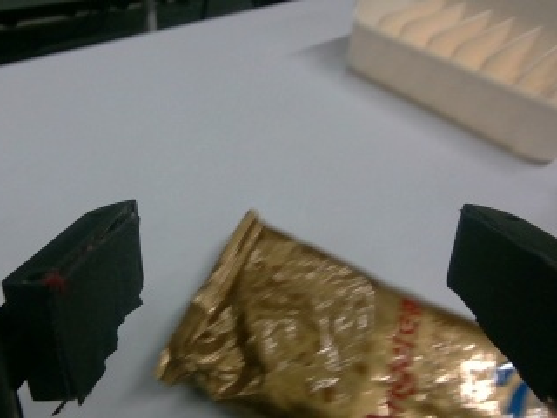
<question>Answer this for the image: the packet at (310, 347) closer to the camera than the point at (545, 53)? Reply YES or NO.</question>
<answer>YES.</answer>
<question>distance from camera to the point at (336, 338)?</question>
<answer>15.7cm.</answer>
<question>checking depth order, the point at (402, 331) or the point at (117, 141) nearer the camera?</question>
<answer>The point at (402, 331).</answer>
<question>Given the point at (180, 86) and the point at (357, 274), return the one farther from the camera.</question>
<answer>The point at (180, 86).</answer>
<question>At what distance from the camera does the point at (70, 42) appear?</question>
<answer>169.1cm.</answer>
